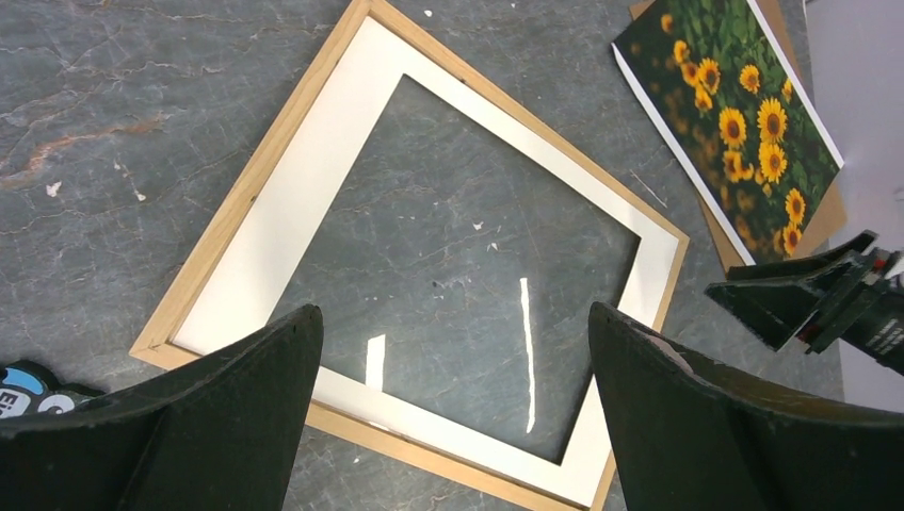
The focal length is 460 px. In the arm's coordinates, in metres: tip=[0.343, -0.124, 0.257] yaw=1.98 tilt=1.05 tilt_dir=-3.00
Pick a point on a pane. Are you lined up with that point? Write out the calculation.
Pane: pixel (453, 220)
Spot straight below the gripper: (328, 312)
Gap right in the image ≈ 0.110 m
Gap up in the image ≈ 0.082 m
Image right, in the arm's axes = (cos(yaw), sin(yaw)) = (cos(1.98), sin(1.98)) = (-0.398, 0.917)
Image up, in the arm's axes = (-sin(yaw), cos(yaw)) = (-0.917, -0.398)
Move = gap right × image right + gap up × image up = 0.110 × (-0.398, 0.917) + 0.082 × (-0.917, -0.398) = (-0.119, 0.068) m
Goal = tip + move = (0.343, -0.124) + (-0.119, 0.068) = (0.224, -0.056) m
Distance to move = √((-0.119)² + 0.068²) = 0.137 m
Lined up (within 0.02 m)? 0.137 ≥ 0.02, so no
